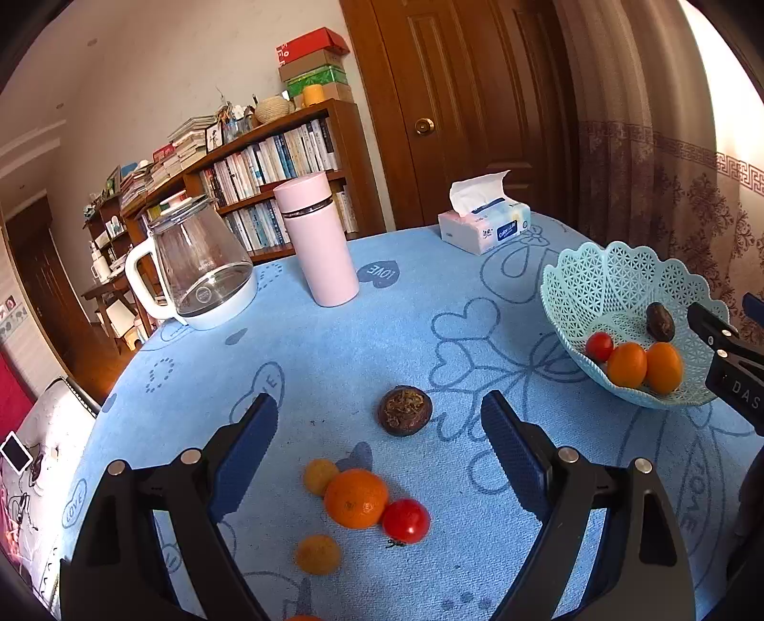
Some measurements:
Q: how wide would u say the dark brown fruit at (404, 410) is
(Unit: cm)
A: Maybe 3.9 cm.
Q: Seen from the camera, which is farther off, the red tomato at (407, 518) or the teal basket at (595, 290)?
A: The teal basket lies farther out.
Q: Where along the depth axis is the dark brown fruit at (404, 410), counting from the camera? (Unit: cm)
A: The dark brown fruit at (404, 410) sits about 20.1 cm away.
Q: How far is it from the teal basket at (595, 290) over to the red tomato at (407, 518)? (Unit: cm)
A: The distance is about 28.5 cm.
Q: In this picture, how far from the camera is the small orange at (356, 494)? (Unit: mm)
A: Close to 144 mm.
